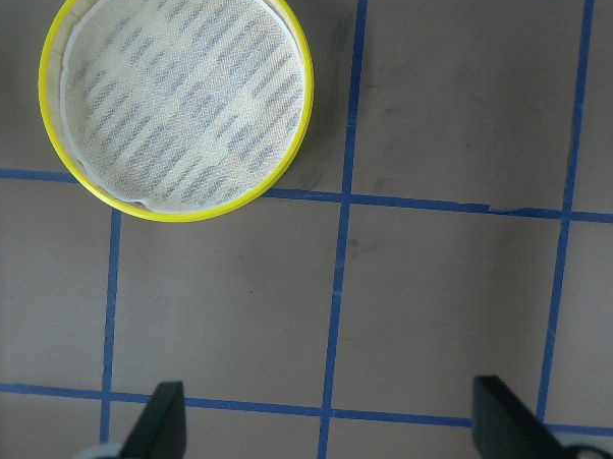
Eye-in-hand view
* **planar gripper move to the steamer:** left: 11.1cm / up: 13.8cm
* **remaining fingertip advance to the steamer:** 26.2cm
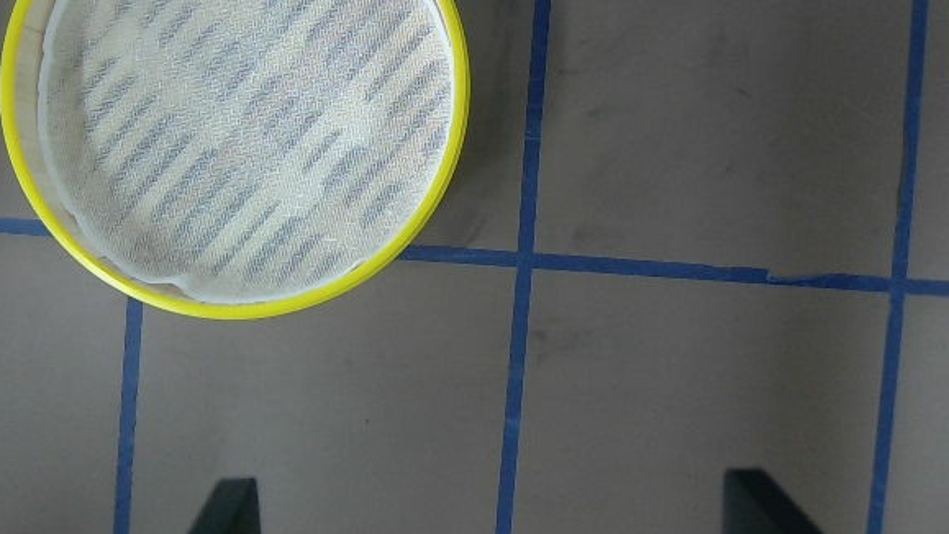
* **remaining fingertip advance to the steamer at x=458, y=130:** 22.4cm
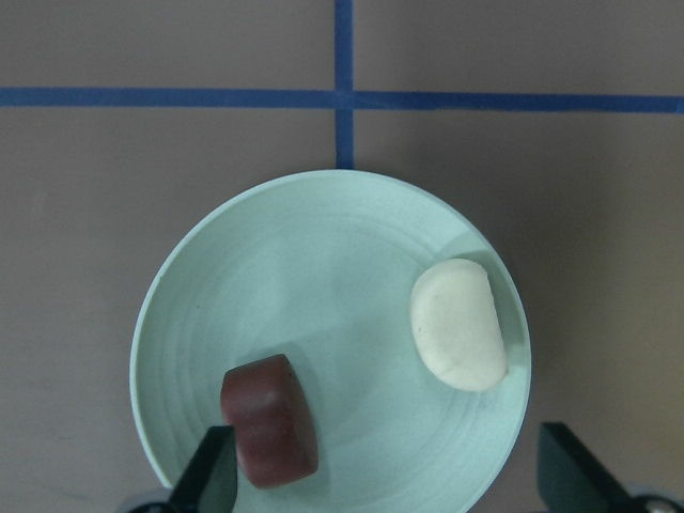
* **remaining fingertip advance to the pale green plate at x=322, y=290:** 11.0cm
